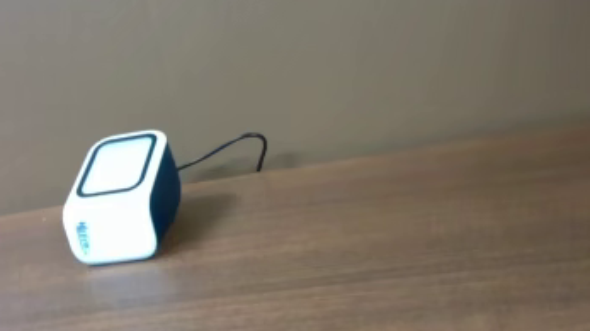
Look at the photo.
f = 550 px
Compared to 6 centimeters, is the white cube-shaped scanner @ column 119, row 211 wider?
Yes.
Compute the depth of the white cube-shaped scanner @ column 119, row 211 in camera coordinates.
19.7 inches, roughly.
